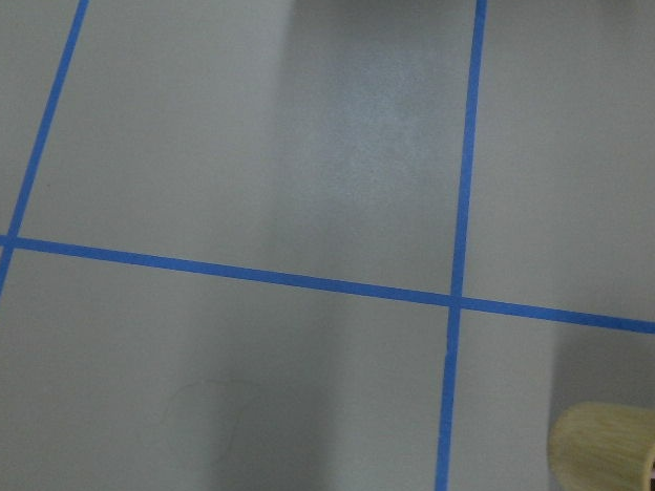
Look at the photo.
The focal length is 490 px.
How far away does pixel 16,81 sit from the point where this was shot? Roughly 47.4 centimetres.
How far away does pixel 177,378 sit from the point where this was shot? Roughly 40.9 centimetres.
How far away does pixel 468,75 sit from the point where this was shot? Roughly 46.2 centimetres.
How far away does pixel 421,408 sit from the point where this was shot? Roughly 39.9 centimetres.
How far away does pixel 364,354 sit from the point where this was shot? Roughly 40.9 centimetres.
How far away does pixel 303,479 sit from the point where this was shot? Roughly 39.0 centimetres.
